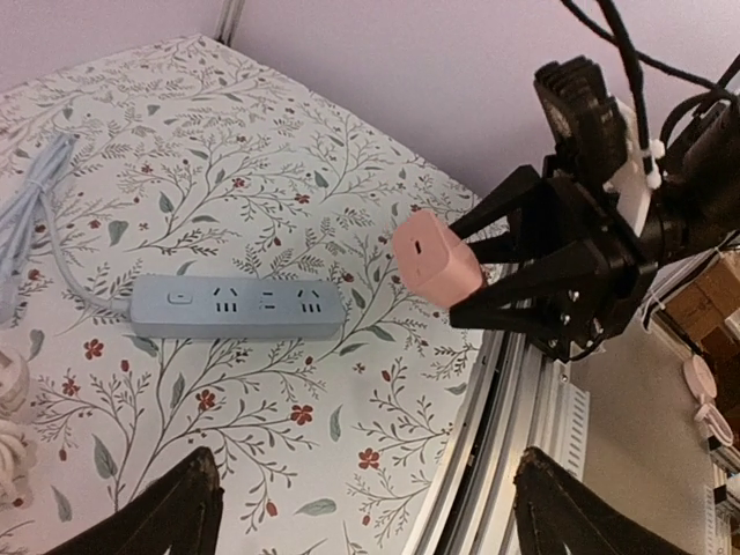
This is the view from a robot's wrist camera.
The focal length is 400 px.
jaws-to-plug @ [441, 271] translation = Right by 3.2 centimetres, up by 1.4 centimetres, forward by 9.6 centimetres
the power strip @ [174, 306] L/R of the fingertips = Left
approach-axis distance from fingertips to the power strip @ [174, 306] = 17.0 centimetres
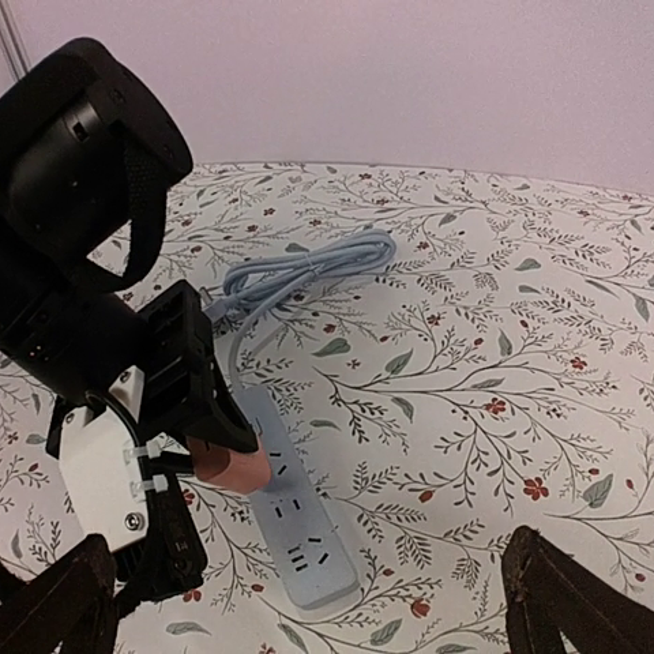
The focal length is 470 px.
jaws-to-light-blue power strip @ [315, 566] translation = Right by 0.7 centimetres, down by 15.2 centimetres, forward by 10.8 centimetres
